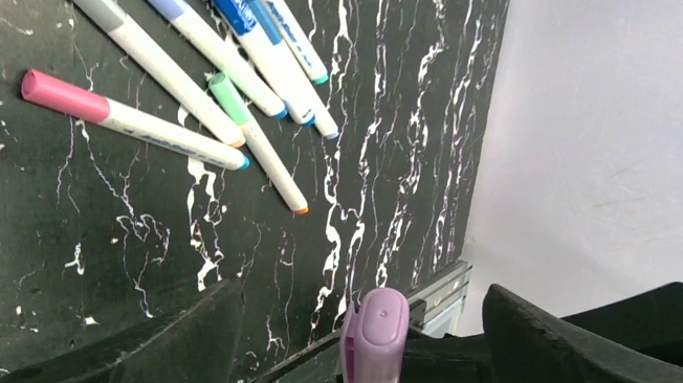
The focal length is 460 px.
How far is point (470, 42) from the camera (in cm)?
55.6
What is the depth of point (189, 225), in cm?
26.7
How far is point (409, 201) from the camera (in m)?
0.52
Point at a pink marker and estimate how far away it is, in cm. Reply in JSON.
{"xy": [51, 92], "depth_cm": 18.2}
